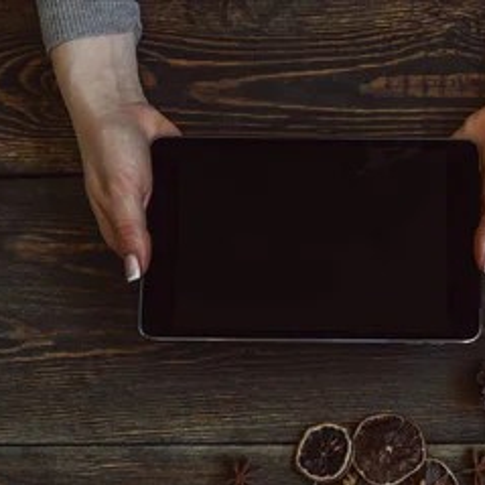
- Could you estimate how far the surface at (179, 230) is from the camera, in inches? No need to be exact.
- About 39 inches from the camera.
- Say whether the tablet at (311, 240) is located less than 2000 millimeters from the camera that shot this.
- yes
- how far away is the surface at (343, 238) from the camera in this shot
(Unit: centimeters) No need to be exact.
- It's about 98 centimeters away.
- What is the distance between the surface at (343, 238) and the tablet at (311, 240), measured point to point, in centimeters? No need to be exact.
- Somewhere around 2 centimeters.
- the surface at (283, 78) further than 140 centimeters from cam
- no
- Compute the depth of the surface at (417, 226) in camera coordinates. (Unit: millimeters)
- The camera is 972 millimeters from the surface at (417, 226).
